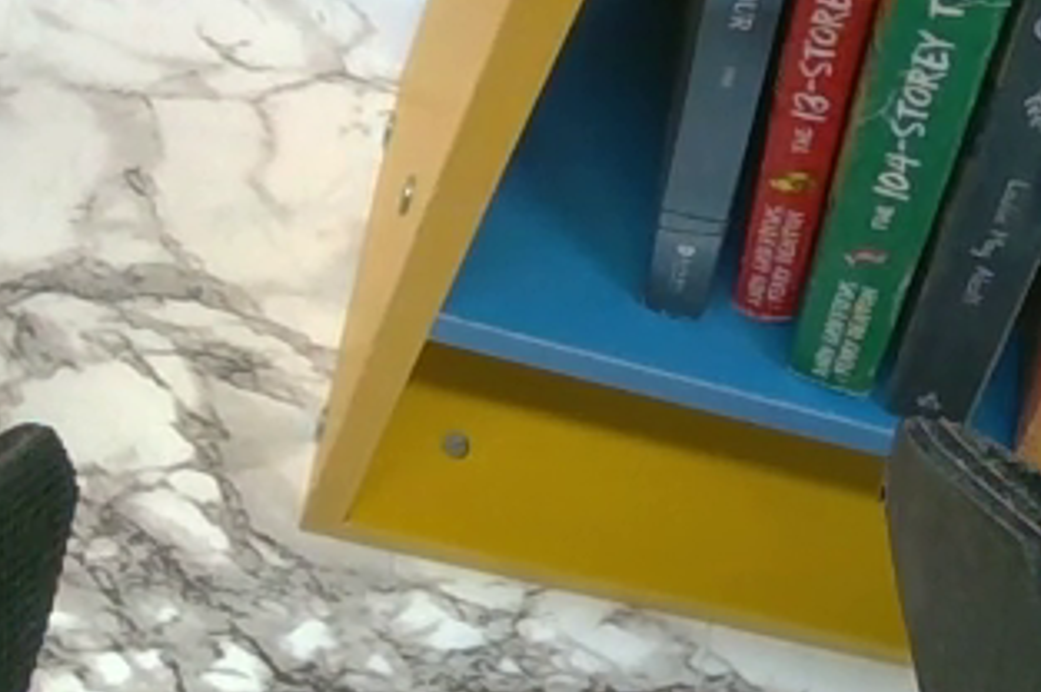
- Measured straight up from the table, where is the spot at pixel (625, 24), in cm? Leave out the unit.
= 14.8
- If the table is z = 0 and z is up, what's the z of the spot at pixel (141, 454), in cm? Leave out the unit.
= 0.0
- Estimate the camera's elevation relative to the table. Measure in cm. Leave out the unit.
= 43.7
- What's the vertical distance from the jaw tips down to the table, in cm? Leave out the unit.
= 30.6
